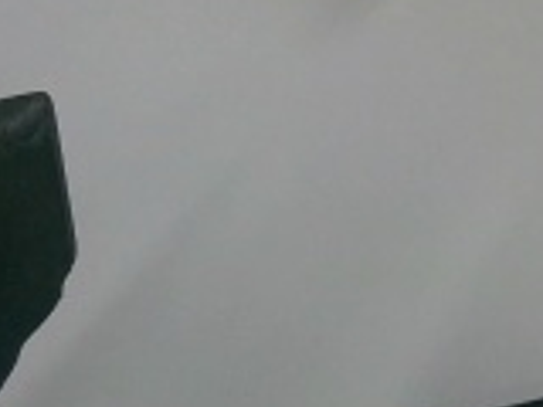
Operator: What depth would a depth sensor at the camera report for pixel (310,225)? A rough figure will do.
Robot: 237mm or so.
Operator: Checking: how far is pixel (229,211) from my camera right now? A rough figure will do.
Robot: Somewhere near 243mm.
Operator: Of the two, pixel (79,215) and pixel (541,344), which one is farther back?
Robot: Probably pixel (79,215).
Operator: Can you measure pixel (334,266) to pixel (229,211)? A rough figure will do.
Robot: The distance is about 40mm.
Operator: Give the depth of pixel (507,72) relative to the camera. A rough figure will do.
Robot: About 268mm from the camera.
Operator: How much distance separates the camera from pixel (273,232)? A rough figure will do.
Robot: About 237mm from the camera.
